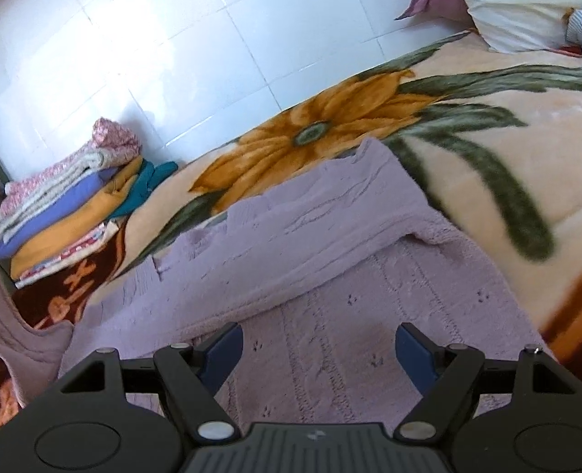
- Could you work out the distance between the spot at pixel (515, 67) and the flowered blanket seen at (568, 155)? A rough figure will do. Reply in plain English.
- 36 centimetres
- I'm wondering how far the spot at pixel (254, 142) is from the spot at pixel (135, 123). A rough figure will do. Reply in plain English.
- Close to 42 centimetres.
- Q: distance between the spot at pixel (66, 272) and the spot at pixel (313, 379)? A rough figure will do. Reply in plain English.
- It's about 75 centimetres.
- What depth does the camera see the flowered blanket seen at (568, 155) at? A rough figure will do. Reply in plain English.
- 21 centimetres, roughly.
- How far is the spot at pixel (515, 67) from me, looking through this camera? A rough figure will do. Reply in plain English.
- The camera is 44 centimetres from the spot at pixel (515, 67).
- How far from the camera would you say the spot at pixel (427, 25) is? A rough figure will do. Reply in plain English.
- Around 80 centimetres.
